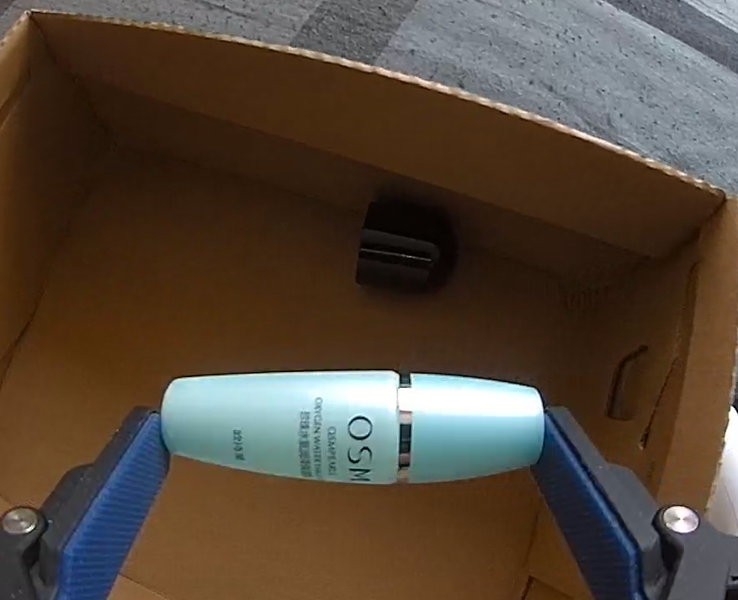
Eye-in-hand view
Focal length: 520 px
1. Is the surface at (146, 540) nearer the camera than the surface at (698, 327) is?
No.
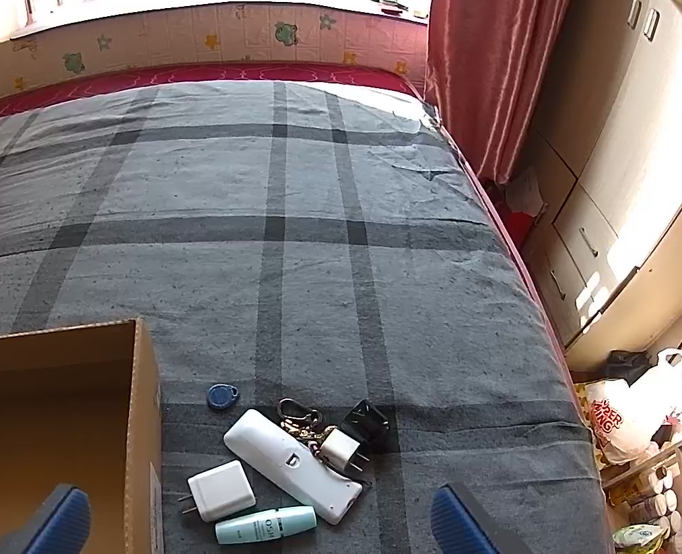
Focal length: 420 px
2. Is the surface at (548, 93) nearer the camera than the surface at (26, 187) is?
No.
